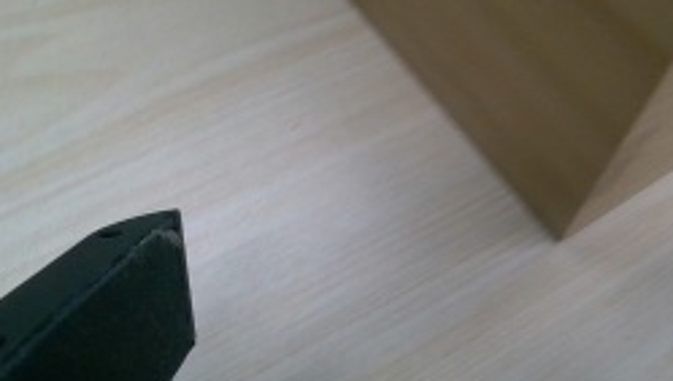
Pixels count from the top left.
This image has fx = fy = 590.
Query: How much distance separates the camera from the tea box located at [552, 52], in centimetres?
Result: The tea box located at [552, 52] sits about 10.4 cm away.
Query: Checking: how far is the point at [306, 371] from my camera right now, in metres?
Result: Maybe 0.119 m.
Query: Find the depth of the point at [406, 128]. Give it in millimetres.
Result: Its depth is about 151 mm.
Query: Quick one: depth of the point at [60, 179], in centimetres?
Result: I'd estimate 14.6 cm.
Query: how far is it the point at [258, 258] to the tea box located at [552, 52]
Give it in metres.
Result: Roughly 0.075 m in a straight line.
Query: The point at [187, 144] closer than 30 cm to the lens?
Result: Yes
